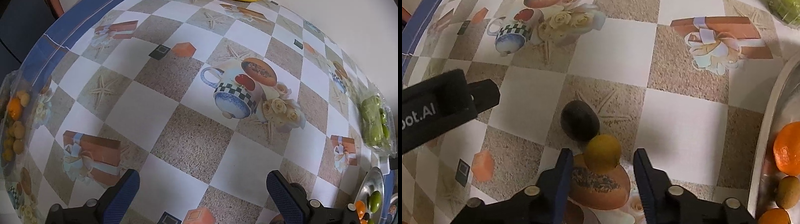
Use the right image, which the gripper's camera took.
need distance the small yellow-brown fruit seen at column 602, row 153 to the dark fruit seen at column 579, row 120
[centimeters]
2.6 cm

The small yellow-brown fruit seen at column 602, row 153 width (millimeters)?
26 mm

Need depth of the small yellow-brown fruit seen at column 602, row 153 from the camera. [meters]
0.117 m

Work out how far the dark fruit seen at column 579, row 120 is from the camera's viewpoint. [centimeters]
12.5 cm

